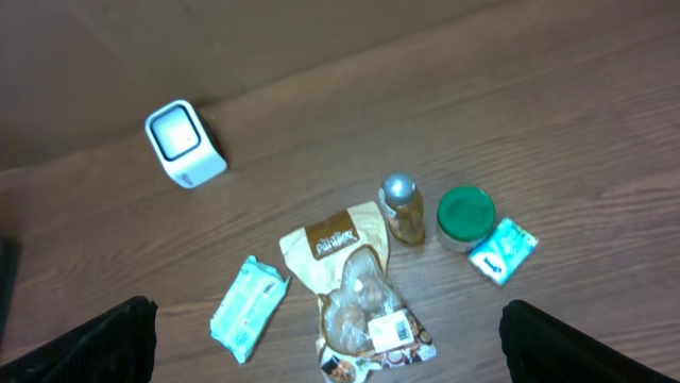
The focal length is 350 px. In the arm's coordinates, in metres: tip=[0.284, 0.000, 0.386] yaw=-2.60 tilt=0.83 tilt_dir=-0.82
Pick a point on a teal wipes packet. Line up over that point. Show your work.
Teal wipes packet: pixel (256, 293)
Going straight down, the gripper lands at: (401, 325)
Offset right in the image ≈ -0.203 m
Offset up in the image ≈ 0.041 m
Image right, in the arm's axes = (cos(yaw), sin(yaw)) = (cos(-2.60), sin(-2.60)) = (-0.857, -0.516)
Image up, in the arm's axes = (-sin(yaw), cos(yaw)) = (0.516, -0.857)
Move = offset right * image right + offset up * image up = -0.203 * (-0.857, -0.516) + 0.041 * (0.516, -0.857) = (0.195, 0.070) m
Target = tip + move = (0.284, 0.000) + (0.195, 0.070) = (0.479, 0.070) m
Length of the move = sqrt(0.195^2 + 0.070^2) = 0.207 m
Lined up before moving (within 0.02 m)? 0.207 >= 0.02, so no
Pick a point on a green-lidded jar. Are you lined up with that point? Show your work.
Green-lidded jar: pixel (465, 212)
Going straight down, the gripper lands at: (401, 325)
Offset right in the image ≈ 0.084 m
Offset up in the image ≈ 0.124 m
Image right, in the arm's axes = (cos(yaw), sin(yaw)) = (cos(-2.60), sin(-2.60)) = (-0.857, -0.516)
Image up, in the arm's axes = (-sin(yaw), cos(yaw)) = (0.516, -0.857)
Move = offset right * image right + offset up * image up = 0.084 * (-0.857, -0.516) + 0.124 * (0.516, -0.857) = (-0.008, -0.150) m
Target = tip + move = (0.284, 0.000) + (-0.008, -0.150) = (0.276, -0.150) m
Length of the move = sqrt((-0.008)^2 + (-0.150)^2) = 0.150 m
Lined up (within 0.02 m)? 0.150 >= 0.02, so no
